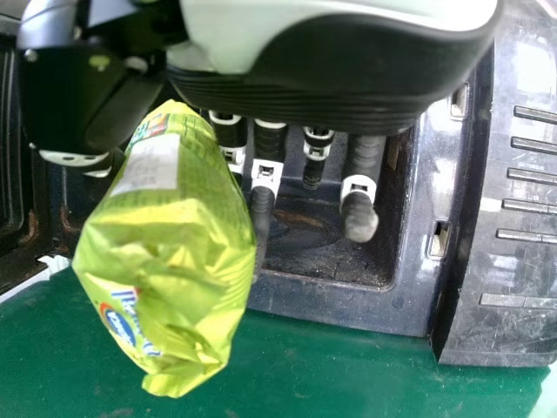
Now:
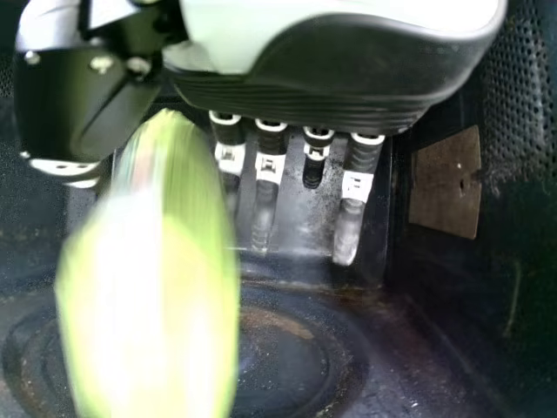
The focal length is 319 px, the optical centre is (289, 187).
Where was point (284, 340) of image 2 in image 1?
[305, 225]
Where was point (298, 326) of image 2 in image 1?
[315, 222]
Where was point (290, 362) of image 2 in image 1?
[306, 232]
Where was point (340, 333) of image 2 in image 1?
[337, 224]
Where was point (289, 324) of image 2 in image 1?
[310, 219]
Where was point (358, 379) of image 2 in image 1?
[337, 239]
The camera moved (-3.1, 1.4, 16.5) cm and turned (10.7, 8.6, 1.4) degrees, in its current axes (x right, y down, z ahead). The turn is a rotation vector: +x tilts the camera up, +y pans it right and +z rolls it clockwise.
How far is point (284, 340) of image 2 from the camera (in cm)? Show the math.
Same point in image 1: (305, 225)
Lens distortion: too large to triangulate
Depth: about 19.2 cm
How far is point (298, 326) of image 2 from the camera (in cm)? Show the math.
Same point in image 1: (315, 222)
Lens distortion: too large to triangulate
Depth: about 21.5 cm
